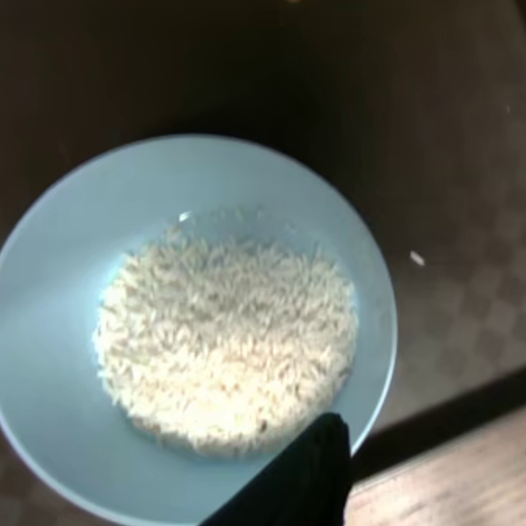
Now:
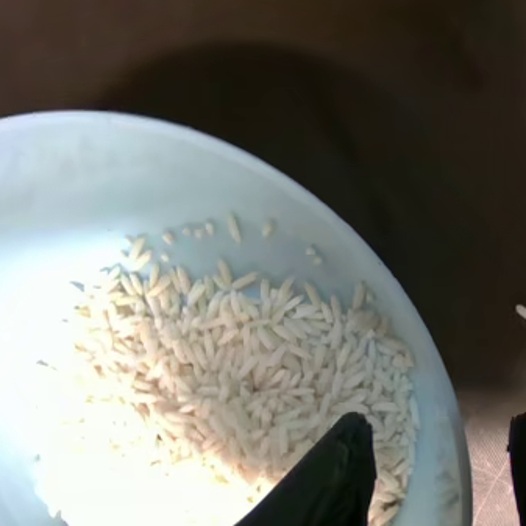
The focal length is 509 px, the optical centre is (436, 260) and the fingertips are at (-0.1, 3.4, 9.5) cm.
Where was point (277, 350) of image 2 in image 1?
[270, 284]
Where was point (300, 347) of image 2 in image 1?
[284, 282]
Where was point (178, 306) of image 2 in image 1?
[202, 262]
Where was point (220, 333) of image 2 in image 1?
[234, 275]
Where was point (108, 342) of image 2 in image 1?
[155, 286]
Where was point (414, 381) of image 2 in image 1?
[354, 300]
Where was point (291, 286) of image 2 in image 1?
[276, 247]
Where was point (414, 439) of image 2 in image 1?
[356, 335]
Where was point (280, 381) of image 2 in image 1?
[273, 302]
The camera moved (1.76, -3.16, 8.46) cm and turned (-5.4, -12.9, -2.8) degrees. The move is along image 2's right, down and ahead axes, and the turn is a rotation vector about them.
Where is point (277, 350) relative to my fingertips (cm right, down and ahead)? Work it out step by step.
Same point in image 1: (270, 284)
Lens distortion: small
Without the rotation = (270, 284) rotated by (5.4, 12.9, 2.8) degrees = (390, 231)
Parallax in y = 231 - 350 = -119 px
Pixels from centre = 231 - 260 = -29 px
Depth = (focal length × move down - pixels from centre × move ahead) / parallax = (509 × (-3.16) - (-29) × 8.46) / (-119) = (-1608.44 - (-245.34)) / (-119) = -1363.1 / (-119) = 11.5 cm
Right of the camera = (x - centre x) × depth / focal length = (277 - 436) × 11.5 / 509 = -3.6 cm
Down from the camera = (y - centre y) × depth / focal length = (350 - 260) × 11.5 / 509 = 2.0 cm
Offset = (right, down, depth) - fingertips = (-3.6, 2.0, 11.5) - (-0.1, 3.4, 9.5) = (-3.5, -1.4, 2.0) cm
Would the fingertips close on that exact spot? no
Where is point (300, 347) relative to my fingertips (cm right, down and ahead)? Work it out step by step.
Same point in image 1: (284, 282)
Lens distortion: small
Without the rotation = (284, 282) rotated by (5.4, 12.9, 2.8) degrees = (403, 229)
Parallax in y = 229 - 347 = -118 px
Pixels from centre = 229 - 260 = -31 px
Depth = (focal length × move down - pixels from centre × move ahead) / parallax = (509 × (-3.16) - (-31) × 8.46) / (-118) = (-1608.44 - (-262.26)) / (-118) = -1346.18 / (-118) = 11.4 cm
Right of the camera = (x - centre x) × depth / focal length = (300 - 436) × 11.4 / 509 = -3.0 cm
Down from the camera = (y - centre y) × depth / focal length = (347 - 260) × 11.4 / 509 = 1.9 cm
Offset = (right, down, depth) - fingertips = (-3.0, 1.9, 11.4) - (-0.1, 3.4, 9.5) = (-2.9, -1.5, 1.9) cm
Would the fingertips close on that exact spot? no
